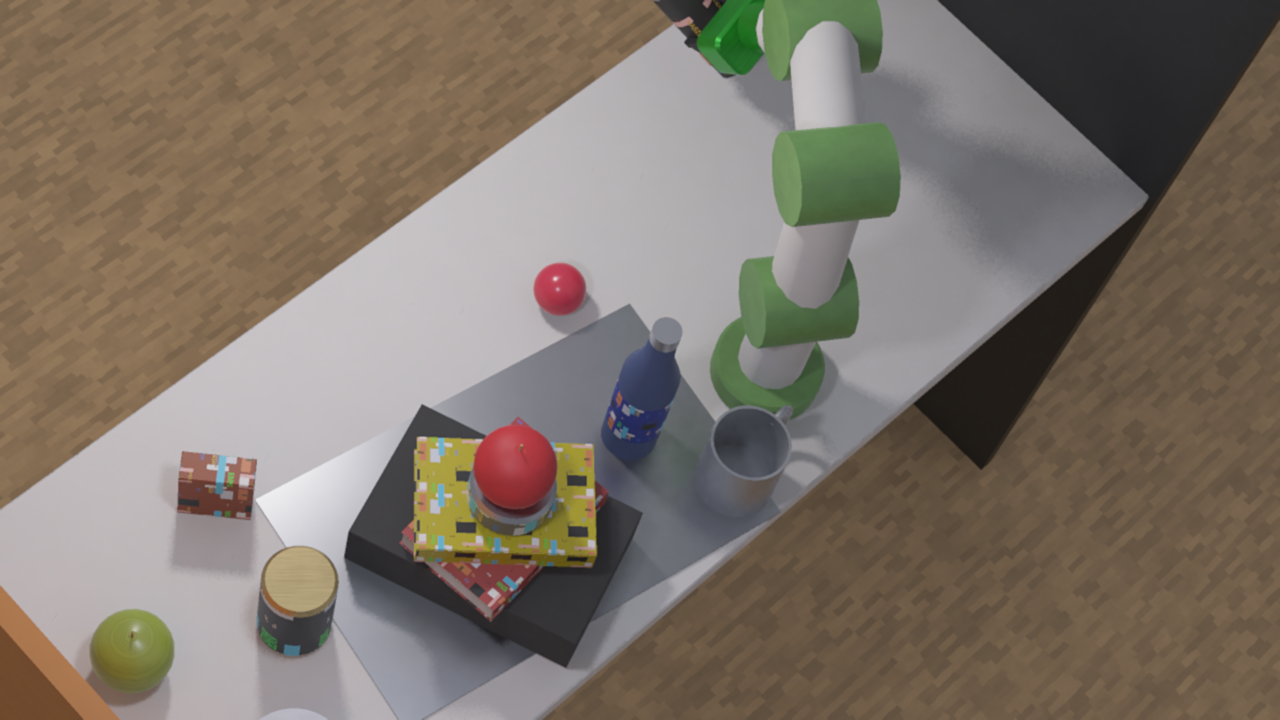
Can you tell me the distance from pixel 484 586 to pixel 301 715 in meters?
0.213

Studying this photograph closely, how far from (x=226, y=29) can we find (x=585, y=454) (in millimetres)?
1400

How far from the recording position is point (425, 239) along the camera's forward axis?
287.7cm

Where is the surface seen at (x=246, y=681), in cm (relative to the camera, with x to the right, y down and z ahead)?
(-38.4, 31.3, 261.5)

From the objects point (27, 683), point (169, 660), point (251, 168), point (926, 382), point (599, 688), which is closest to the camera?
point (27, 683)

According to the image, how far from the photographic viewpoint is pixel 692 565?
2.751 metres

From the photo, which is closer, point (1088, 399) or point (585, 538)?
point (585, 538)

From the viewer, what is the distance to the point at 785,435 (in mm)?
2738

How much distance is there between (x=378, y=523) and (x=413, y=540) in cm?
5.1

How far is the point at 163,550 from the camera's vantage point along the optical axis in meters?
2.663

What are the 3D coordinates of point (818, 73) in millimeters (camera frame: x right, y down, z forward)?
(175, -280, 2626)

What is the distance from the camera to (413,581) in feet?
8.731

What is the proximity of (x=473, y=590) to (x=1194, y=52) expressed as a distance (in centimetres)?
96.9

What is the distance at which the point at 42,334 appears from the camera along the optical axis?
11.635 ft

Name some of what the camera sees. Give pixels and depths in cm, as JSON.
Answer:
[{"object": "book", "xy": [476, 543], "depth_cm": 258.5}, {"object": "ball", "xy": [559, 289], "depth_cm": 281.5}]

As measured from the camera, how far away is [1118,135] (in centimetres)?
303.7

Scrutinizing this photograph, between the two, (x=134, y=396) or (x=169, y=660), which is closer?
(x=169, y=660)

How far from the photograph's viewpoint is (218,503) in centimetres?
266.0
